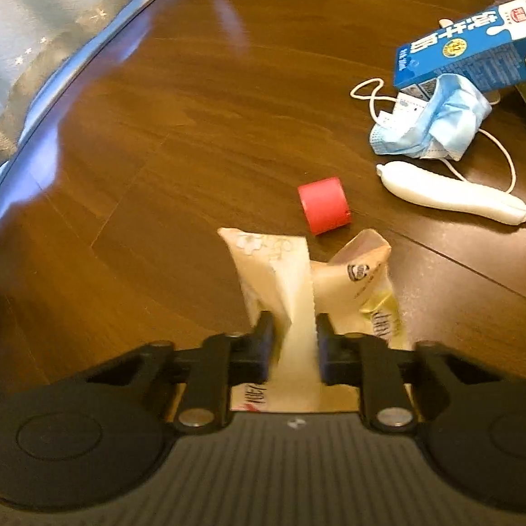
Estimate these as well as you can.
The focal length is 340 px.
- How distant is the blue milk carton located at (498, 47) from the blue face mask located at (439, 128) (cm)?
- 7.0 centimeters
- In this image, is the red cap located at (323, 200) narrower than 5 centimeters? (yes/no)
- yes
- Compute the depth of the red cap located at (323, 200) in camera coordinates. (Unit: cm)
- 21.3 centimeters
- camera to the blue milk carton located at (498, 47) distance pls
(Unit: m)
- 0.157 meters
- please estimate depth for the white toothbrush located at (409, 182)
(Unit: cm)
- 21.8 centimeters
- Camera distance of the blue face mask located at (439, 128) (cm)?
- 19.6 centimeters
